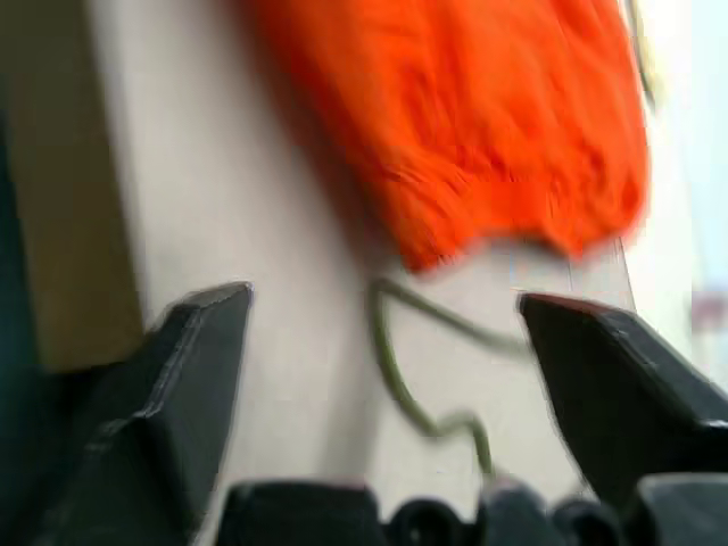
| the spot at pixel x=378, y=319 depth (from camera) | 15 centimeters |
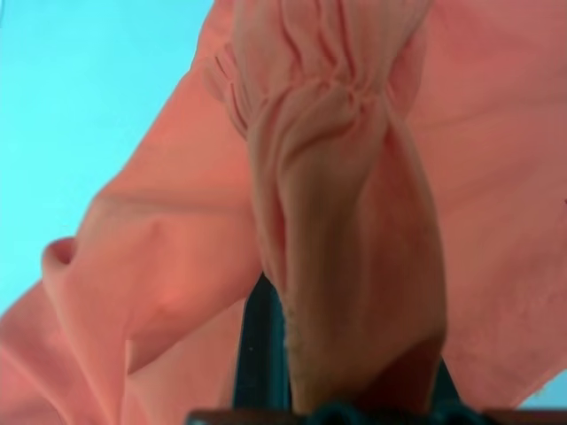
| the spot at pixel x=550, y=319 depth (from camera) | 11 centimeters |
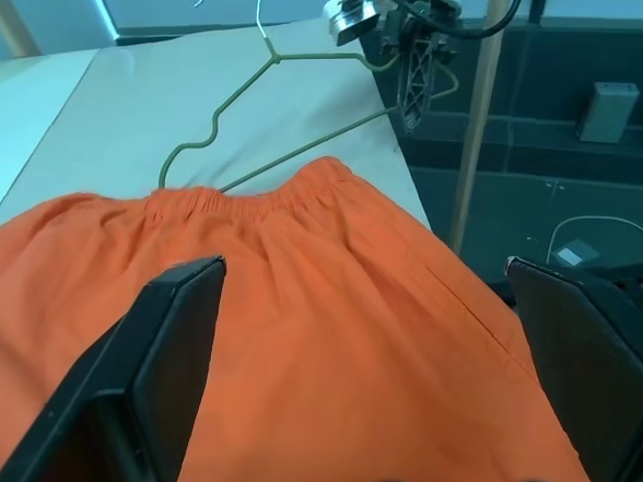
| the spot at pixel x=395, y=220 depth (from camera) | 29 centimeters |
